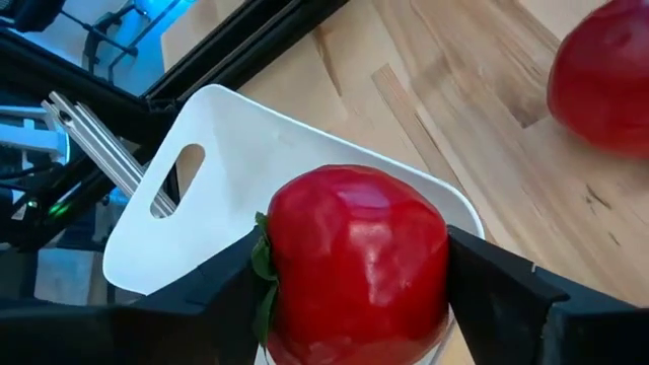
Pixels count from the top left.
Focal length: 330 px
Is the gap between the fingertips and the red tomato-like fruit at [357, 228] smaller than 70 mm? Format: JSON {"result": true}
